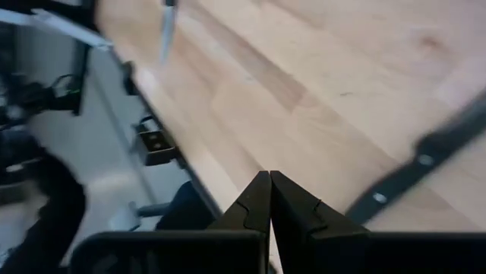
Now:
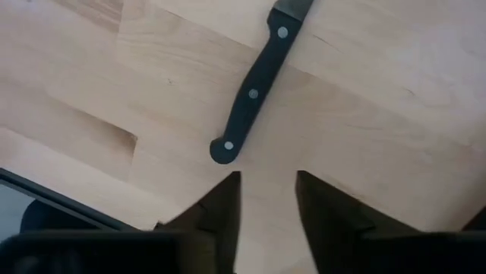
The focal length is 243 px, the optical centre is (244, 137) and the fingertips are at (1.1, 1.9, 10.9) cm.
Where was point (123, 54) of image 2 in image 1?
[290, 126]
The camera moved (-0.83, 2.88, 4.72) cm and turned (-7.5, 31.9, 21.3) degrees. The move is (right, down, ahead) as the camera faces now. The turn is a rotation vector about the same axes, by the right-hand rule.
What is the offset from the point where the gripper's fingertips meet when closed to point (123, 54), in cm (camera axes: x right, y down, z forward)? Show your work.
Same point in image 1: (290, 126)
Lens distortion: small
With the camera's turn undone = (290, 126) rotated by (7.5, -31.9, -21.3) degrees = (138, 102)
Shift in y = 102 - 54 = 48 px
Pixels from centre = 102 - 137 = -35 px
Depth = (focal length * move down - pixels from centre * move ahead) / shift = (243 * 2.88 - (-35) * 4.72) / 48 = (699.84 - (-165.2)) / 48 = 865.04 / 48 = 18.0 cm
Right of the camera = (x - centre x) * depth / focal length = (123 - 244) * 18.0 / 243 = -9.0 cm
Down from the camera = (y - centre y) * depth / focal length = (54 - 137) * 18.0 / 243 = -6.1 cm
Offset = (right, down, depth) - fingertips = (-9.0, -6.1, 18.0) - (1.1, 1.9, 10.9) = (-10.1, -8.0, 7.1) cm
Would closing now pinch that exact spot? no
